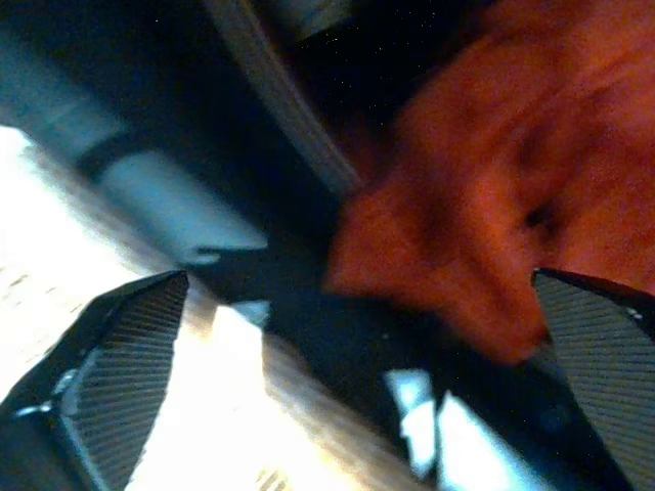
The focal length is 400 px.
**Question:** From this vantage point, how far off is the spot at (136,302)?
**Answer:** It's 7.7 centimetres away.

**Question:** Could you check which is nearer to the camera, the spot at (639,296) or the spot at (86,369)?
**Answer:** Pretty sure it's the spot at (86,369).

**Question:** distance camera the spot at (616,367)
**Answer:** Approximately 8.4 centimetres.

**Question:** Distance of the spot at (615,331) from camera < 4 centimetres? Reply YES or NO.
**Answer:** NO

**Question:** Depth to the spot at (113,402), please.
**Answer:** It's 6.7 centimetres away.

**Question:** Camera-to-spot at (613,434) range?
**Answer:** The spot at (613,434) sits about 8.5 centimetres away.

